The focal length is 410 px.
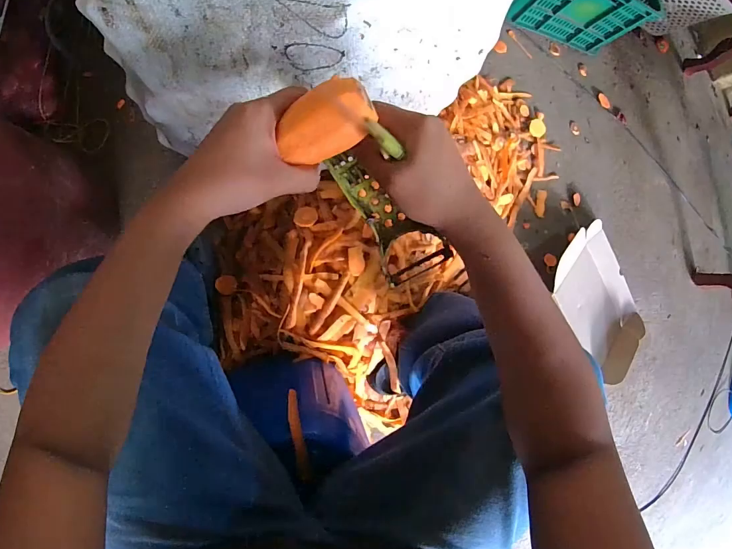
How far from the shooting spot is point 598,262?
0.895 meters

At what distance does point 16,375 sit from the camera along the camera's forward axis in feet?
0.780

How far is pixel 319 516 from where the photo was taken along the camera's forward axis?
37.8 centimetres

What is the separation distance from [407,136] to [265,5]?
174 mm

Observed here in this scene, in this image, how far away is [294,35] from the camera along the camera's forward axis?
0.308 m

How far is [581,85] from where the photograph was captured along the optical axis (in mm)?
897

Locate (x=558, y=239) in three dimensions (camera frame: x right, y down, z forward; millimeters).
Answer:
(456, -87, 885)

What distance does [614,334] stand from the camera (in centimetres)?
90.1

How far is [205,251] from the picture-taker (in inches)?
27.28

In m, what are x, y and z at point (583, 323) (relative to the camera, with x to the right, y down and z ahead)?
(0.514, 0.103, 0.857)

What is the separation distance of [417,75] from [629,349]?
0.858 meters

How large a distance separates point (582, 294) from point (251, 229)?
2.445 ft

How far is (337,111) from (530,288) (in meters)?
0.172

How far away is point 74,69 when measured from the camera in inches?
25.42

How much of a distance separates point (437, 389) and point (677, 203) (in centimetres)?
110.5

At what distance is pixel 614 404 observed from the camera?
946 millimetres

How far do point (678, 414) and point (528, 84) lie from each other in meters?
1.095

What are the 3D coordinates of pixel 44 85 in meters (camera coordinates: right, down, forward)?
(-0.649, -0.420, 0.589)
